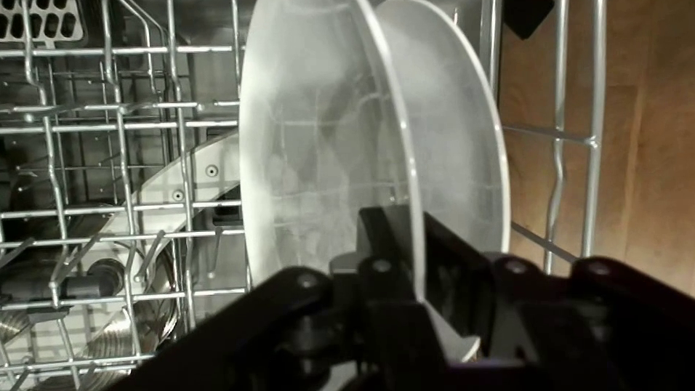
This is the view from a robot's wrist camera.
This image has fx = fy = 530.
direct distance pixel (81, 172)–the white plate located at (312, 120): 634 mm
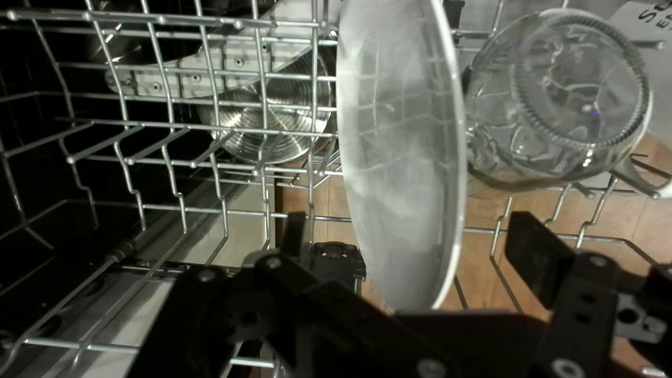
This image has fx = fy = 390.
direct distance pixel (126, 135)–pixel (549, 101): 297 mm
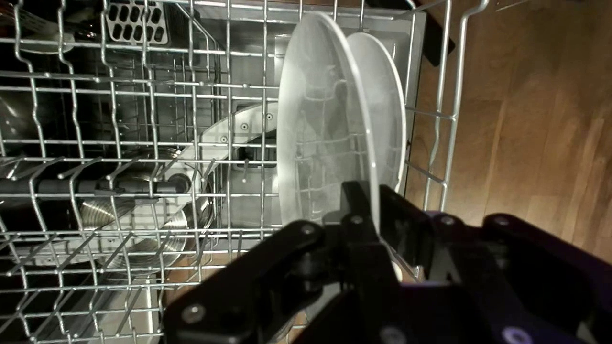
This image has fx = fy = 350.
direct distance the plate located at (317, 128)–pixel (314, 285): 132 mm
